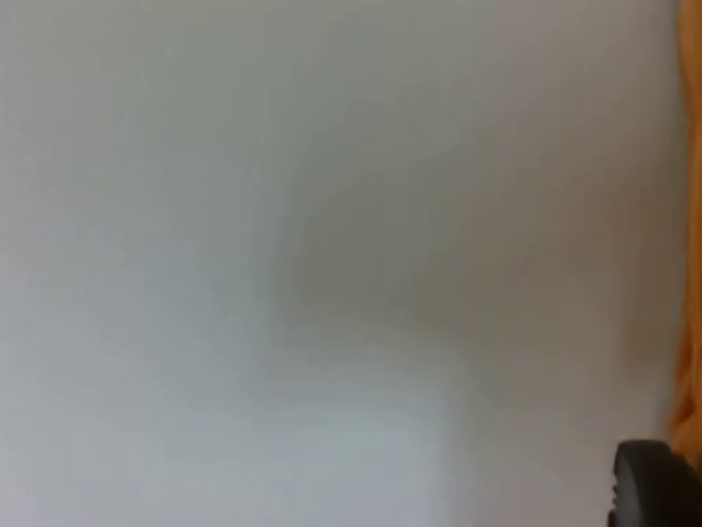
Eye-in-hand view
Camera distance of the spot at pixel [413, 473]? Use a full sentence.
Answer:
From the lens, the spot at pixel [413, 473] is about 15.5 centimeters away.
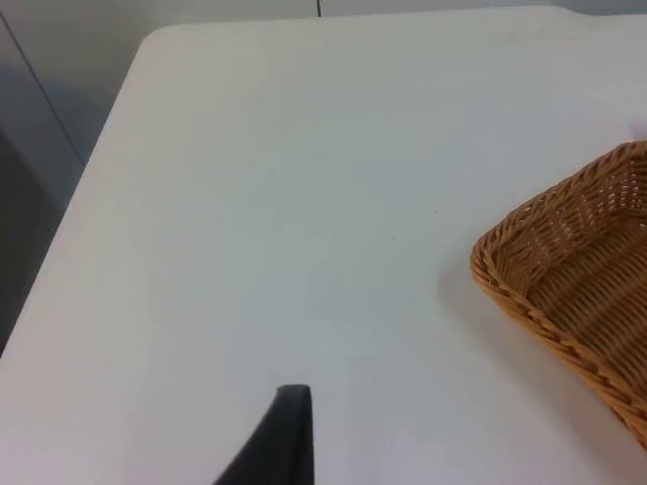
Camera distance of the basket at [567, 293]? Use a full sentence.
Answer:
From the lens, the basket at [567, 293] is about 46.4 centimeters away.
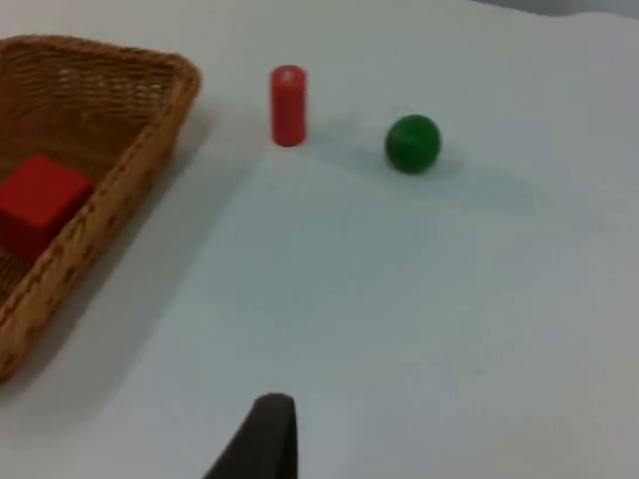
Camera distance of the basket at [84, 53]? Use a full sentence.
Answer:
From the lens, the basket at [84, 53] is about 57.2 centimeters away.
